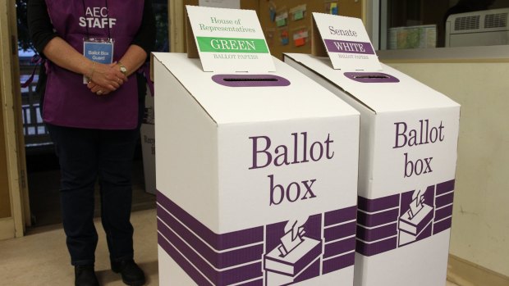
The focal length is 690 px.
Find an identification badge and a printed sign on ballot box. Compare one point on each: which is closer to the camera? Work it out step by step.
Identification badge: pixel (98, 51), depth: about 310.4 cm
Printed sign on ballot box: pixel (229, 40), depth: about 220.8 cm
Compare the depths: 220.8 < 310.4
Closer: printed sign on ballot box
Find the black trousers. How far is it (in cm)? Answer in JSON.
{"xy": [80, 188], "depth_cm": 326.7}
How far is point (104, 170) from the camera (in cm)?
333.4
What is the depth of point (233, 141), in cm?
189.9
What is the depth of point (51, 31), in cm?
308.9
